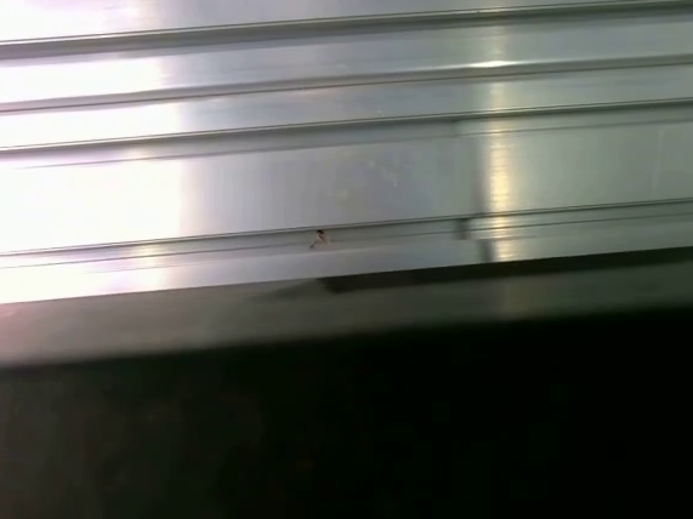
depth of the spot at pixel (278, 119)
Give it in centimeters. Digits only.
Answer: 19.1
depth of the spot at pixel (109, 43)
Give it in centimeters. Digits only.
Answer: 18.6
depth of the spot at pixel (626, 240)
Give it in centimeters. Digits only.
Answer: 20.0
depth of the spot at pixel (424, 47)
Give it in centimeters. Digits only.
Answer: 18.9
